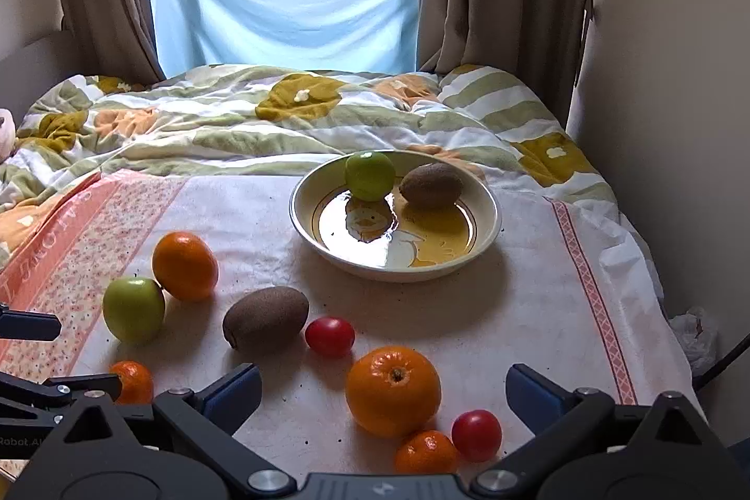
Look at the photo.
Which direction, left or right, must x grow across the image so that the kiwi gets a smaller x than the green apple? Left
If a marble started at the green apple and rolled straight toward the left edge of the photo, would it cross the photo's centre line? No
